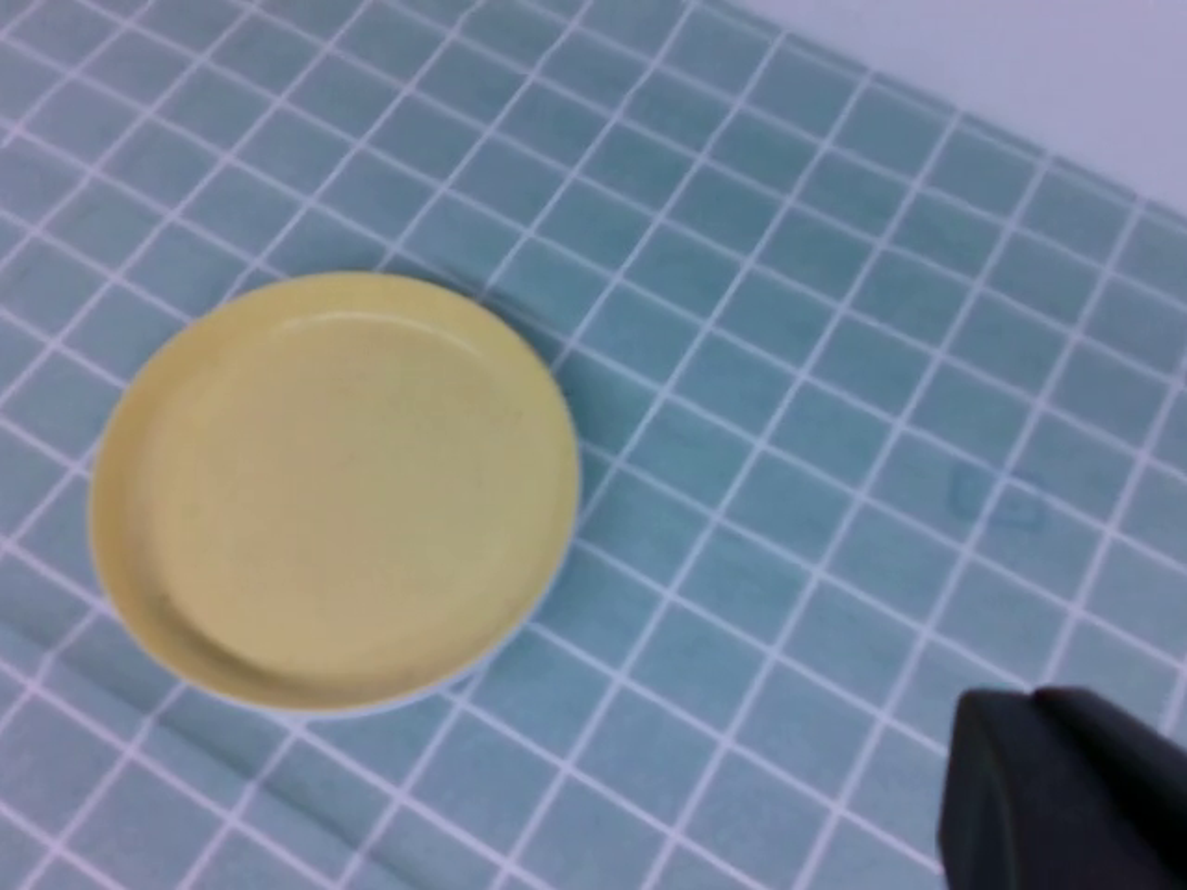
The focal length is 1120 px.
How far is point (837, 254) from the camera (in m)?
0.524
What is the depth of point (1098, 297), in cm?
51.9
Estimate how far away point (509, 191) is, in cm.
53.1
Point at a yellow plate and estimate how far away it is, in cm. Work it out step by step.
Pixel: (334, 484)
Opposite edges: (92, 549), (573, 436)
Size in pixels = sqrt((573 - 92)^2 + (549 - 436)^2) = 494 px
True size ≈ 19.2 cm
Depth = focal length * true size / size in pixels = 1120 * 19.2 / 494 = 43.5 cm
